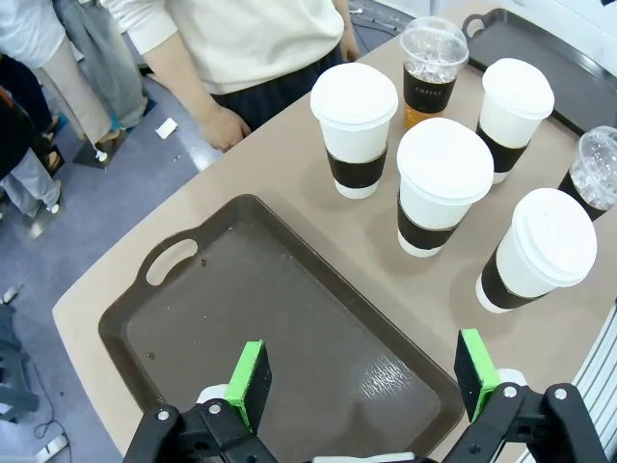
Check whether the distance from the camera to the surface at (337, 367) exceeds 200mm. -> Yes
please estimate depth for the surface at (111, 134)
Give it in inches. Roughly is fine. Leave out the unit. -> 72
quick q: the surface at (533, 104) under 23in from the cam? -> Yes
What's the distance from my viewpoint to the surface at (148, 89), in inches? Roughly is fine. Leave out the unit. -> 82
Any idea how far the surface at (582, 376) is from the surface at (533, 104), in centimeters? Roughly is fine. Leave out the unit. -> 47
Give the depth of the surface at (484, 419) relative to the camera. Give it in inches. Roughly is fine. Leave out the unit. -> 3
